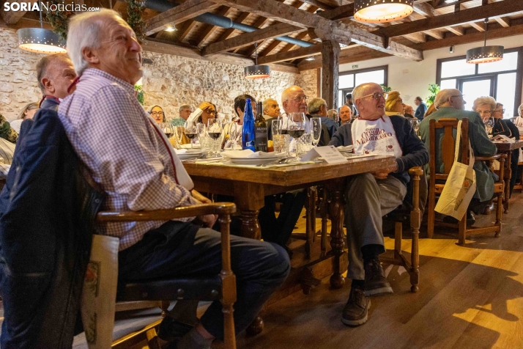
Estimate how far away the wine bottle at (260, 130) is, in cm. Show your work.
Opposite edges: (260, 101), (261, 151)
Actual span ≈ 24.2 cm
Span in the image = sqrt((261 - 260)^2 + (151 - 101)^2) = 50 px
Focal length ≈ 360 px
Distance from the camera = focal length * actual span / span in the image = 360 * 24.2 / 50 = 174.2 cm
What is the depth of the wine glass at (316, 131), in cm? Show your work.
Opposite edges: (314, 117), (316, 146)
Actual span ≈ 14.0 cm
Span in the image = sqrt((316 - 314)^2 + (146 - 117)^2) = 29 px
Distance from the camera = focal length * actual span / span in the image = 360 * 14.0 / 29 = 173.8 cm
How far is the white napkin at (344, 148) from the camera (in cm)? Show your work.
Opposite edges: (336, 148), (352, 146)
Actual span ≈ 9.0 cm
Span in the image = sqrt((352 - 336)^2 + (148 - 146)^2) = 16 px
Distance from the camera = focal length * actual span / span in the image = 360 * 9.0 / 16 = 202.5 cm
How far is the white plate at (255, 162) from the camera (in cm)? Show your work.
Opposite edges: (230, 160), (278, 160)
Actual span ≈ 18.3 cm
Span in the image = 278 - 230 = 48 px
Distance from the camera = focal length * actual span / span in the image = 360 * 18.3 / 48 = 137.2 cm
